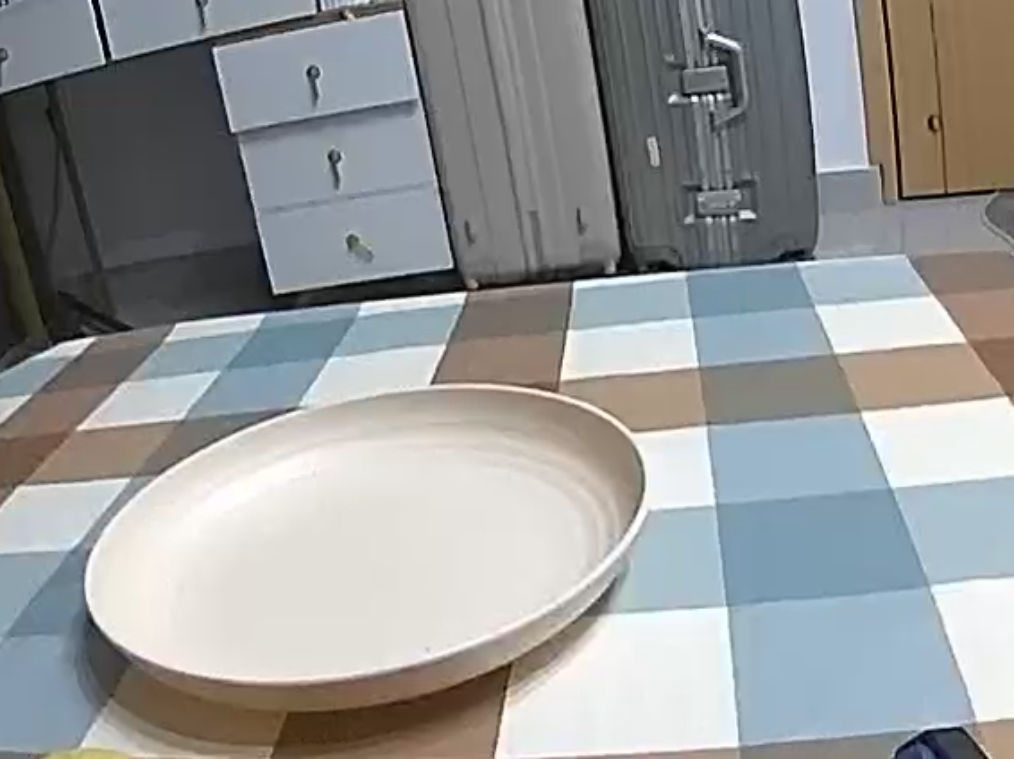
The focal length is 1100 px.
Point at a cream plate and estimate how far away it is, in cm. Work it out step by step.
Location: (380, 543)
Endpoints: (88, 603), (643, 498)
Apparent size = sqrt((643 - 88)**2 + (603 - 498)**2) = 565 px
Real size ~ 19.1 cm
Distance = focal length * real size / apparent size = 1100 * 19.1 / 565 = 37.2 cm
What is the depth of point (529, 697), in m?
0.309
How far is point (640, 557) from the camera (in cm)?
36.3
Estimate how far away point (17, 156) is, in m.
2.258
